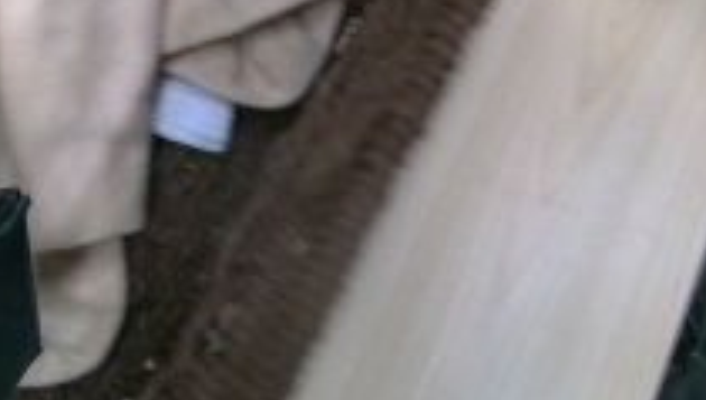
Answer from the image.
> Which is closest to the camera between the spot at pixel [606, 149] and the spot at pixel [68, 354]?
The spot at pixel [68, 354]
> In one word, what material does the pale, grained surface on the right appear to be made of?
Wood
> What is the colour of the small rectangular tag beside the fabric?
The small rectangular tag is white.
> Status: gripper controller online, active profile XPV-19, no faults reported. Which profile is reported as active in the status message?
The active profile is XPV-19.
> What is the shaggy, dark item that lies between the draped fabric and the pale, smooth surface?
A brown rug
